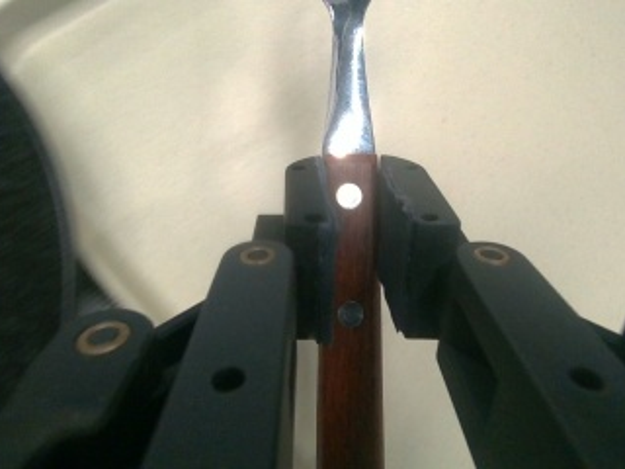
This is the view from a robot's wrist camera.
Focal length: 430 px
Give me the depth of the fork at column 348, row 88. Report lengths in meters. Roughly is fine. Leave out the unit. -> 0.11
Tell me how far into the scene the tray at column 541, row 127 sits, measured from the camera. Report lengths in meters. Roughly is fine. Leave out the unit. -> 0.17
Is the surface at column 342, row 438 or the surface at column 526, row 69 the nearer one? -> surface at column 342, row 438
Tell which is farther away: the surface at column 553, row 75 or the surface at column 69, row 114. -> surface at column 553, row 75
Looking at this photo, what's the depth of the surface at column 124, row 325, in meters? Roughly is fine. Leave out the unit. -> 0.07
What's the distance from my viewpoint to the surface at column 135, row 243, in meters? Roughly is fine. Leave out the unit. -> 0.14
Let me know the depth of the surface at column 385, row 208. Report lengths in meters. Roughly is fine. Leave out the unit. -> 0.10
